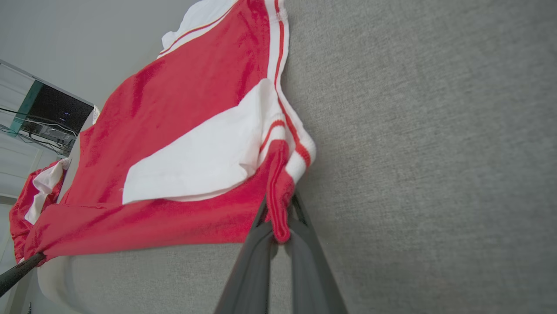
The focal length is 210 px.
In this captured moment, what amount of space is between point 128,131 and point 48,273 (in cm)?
32.3

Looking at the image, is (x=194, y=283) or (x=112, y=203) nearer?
(x=194, y=283)

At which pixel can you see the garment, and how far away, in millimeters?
(173,113), 200 millimeters

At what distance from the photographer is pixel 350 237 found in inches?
3.79

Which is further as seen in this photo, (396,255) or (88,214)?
(88,214)

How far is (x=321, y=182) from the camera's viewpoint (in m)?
0.11

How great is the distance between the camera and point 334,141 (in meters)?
0.11

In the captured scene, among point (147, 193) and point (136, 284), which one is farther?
point (136, 284)

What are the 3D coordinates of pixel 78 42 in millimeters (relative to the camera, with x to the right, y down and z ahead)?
(-657, -433, 668)

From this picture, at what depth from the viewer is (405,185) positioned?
3.57 inches

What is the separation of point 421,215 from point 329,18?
0.439 ft

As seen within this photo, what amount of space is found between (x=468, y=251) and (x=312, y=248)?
5.8 centimetres

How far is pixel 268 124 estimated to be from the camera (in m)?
0.12

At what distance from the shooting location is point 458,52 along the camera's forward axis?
9.3 centimetres

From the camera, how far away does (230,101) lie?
15.7 centimetres

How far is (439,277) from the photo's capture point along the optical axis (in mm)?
77

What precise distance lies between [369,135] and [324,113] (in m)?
0.03

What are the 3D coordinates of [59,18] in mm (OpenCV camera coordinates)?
(-656, -467, 594)
